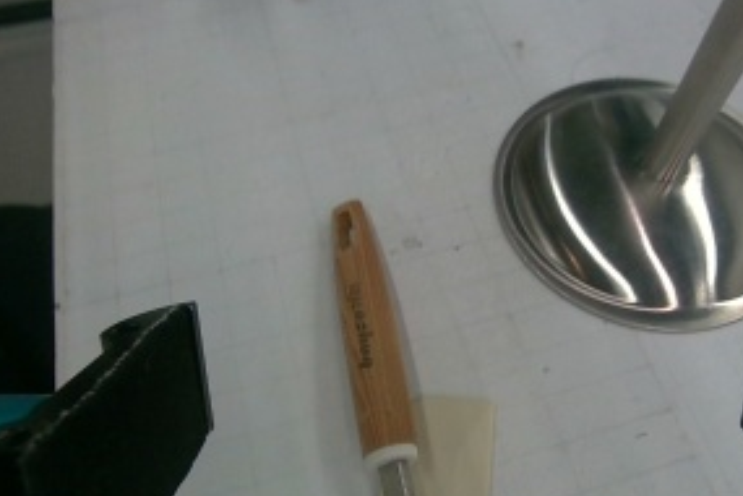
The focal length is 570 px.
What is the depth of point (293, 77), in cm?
31.4
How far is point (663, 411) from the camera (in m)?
0.23
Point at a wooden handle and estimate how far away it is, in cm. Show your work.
Position in the image: (371, 332)
Edge pixels: (344, 331), (396, 322)
Size in the image = sqrt((396 - 344)^2 + (331 - 322)^2) = 53 px
Actual size: about 2.0 cm
Depth = focal length * actual size / size in the image = 570 * 2.0 / 53 = 21.5 cm
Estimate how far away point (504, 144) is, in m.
0.29
